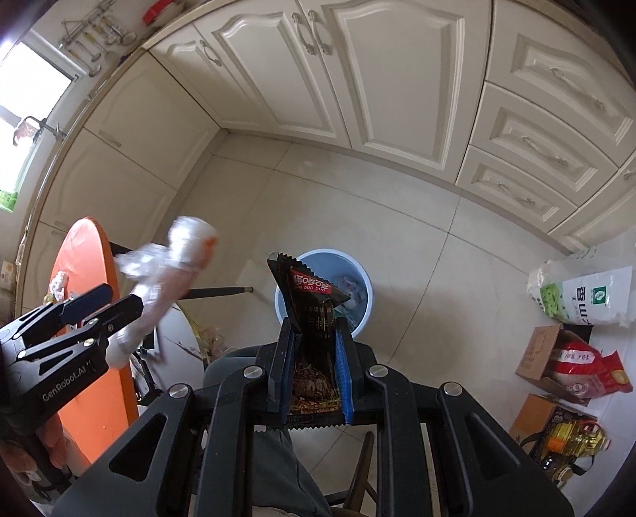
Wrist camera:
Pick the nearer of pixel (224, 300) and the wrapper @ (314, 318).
The wrapper @ (314, 318).
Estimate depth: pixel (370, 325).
Approximately 761 millimeters.
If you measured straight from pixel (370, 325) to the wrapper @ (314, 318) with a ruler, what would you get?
Approximately 703 millimeters.
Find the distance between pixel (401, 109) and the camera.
Approximately 534 millimeters.
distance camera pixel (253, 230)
Approximately 984 millimeters.
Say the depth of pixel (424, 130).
Approximately 559 millimeters.
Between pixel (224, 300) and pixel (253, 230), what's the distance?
Approximately 312 millimeters.
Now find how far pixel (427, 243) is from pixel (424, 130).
Approximately 375 millimeters.
